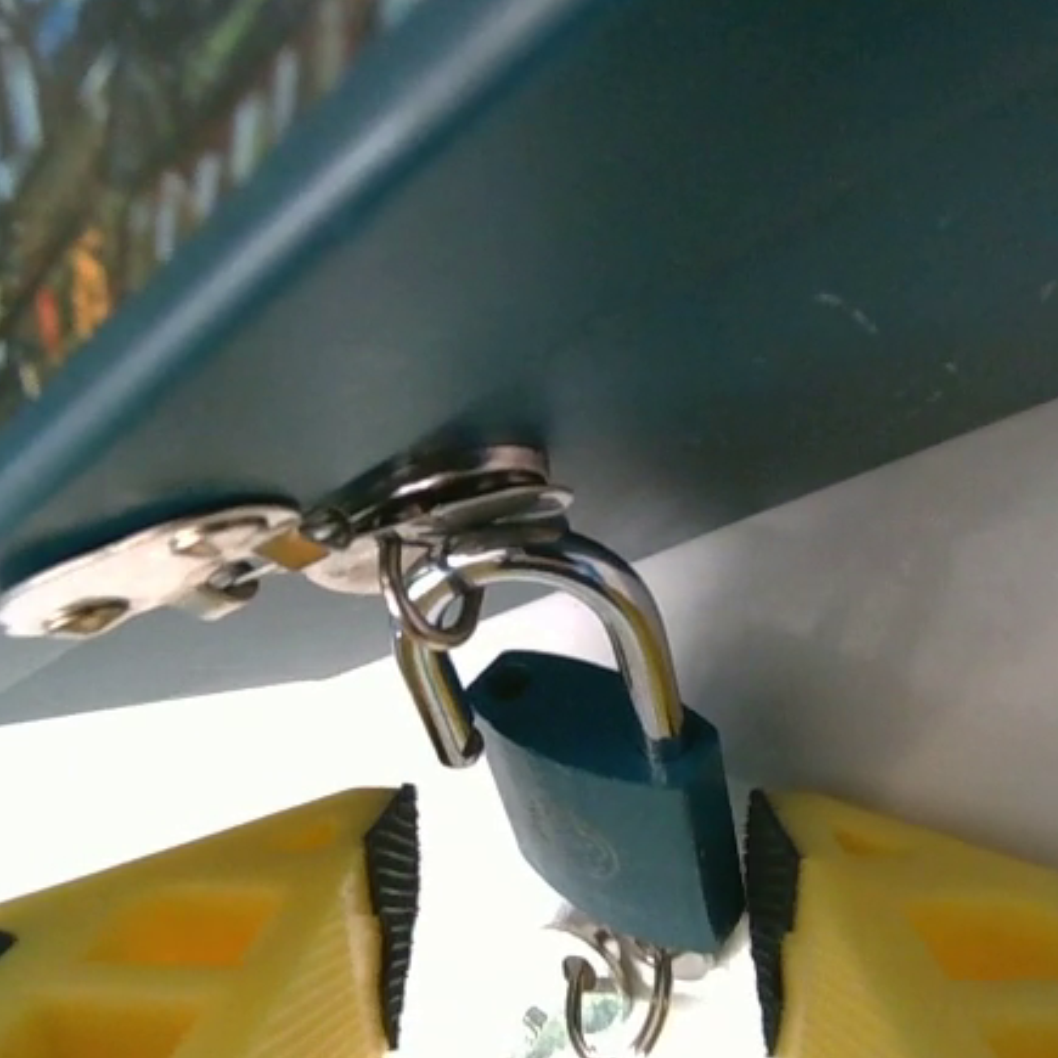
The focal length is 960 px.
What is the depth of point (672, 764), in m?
0.084
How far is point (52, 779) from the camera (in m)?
0.211
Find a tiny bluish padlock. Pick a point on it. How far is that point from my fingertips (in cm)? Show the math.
Where the fingertips would meet: at (583, 835), depth ≈ 9.4 cm
Tiny bluish padlock: at (626, 828), depth ≈ 8.7 cm
Ahead = object depth - fingertip depth = 8.7 - 9.4 = -0.7 cm
Right of the fingertips ≈ 0.4 cm
Down from the fingertips ≈ -0.3 cm
Straight-line distance = sqrt(ahead^2 + right^2 + down^2) = sqrt((-0.7)^2 + 0.4^2 + (-0.3)^2) = 0.9 cm
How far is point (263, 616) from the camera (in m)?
0.102
